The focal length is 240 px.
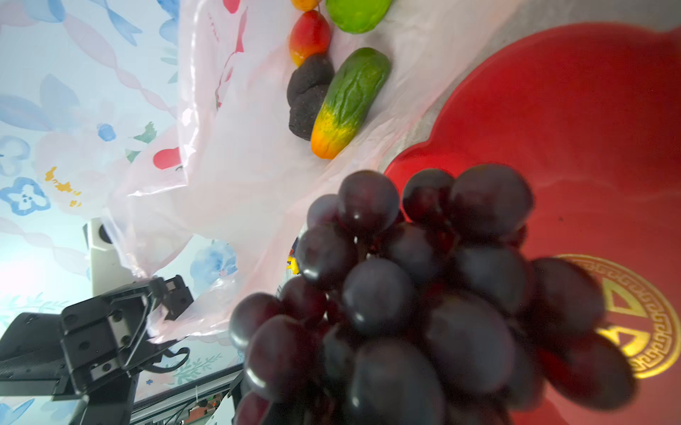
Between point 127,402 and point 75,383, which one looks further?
point 127,402

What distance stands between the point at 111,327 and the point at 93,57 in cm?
49.0

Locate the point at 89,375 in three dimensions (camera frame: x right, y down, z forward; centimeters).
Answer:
(-19.7, 12.9, 20.2)

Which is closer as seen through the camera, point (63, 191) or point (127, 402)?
point (127, 402)

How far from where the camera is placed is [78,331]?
20.6cm

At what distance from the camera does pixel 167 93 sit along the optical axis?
0.505 m

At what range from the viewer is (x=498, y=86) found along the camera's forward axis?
0.378 ft

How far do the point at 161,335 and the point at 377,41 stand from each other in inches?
12.56

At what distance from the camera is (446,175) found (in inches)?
3.58

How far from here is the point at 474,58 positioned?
16.9cm

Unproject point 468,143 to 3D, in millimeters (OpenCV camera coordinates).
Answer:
(86, -38, 140)

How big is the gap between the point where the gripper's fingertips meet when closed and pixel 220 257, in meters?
0.604

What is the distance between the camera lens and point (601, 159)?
11.4cm

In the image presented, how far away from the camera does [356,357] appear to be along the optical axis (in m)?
0.067

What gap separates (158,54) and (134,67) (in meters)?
0.051

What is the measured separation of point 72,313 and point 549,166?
14.40 inches

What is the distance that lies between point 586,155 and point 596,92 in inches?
1.24

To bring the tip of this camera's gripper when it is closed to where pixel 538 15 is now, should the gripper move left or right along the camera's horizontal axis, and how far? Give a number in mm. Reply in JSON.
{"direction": "right", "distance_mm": 125}

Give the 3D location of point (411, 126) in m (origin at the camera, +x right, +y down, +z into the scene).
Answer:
(0.083, -0.076, 0.222)

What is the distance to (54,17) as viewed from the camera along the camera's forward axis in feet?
1.338

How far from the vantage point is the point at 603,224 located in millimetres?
120

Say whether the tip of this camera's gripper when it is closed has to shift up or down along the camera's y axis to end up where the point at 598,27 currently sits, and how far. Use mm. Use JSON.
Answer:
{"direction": "up", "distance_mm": 112}

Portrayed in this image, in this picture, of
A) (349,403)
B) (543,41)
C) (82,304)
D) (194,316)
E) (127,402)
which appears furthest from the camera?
(127,402)

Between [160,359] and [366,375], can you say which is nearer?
[366,375]

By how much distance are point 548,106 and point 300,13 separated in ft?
1.281

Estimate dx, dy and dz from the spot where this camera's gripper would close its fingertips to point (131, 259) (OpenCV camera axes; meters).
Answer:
(-0.157, -0.015, 0.105)

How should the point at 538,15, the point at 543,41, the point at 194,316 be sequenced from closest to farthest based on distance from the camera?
1. the point at 543,41
2. the point at 538,15
3. the point at 194,316
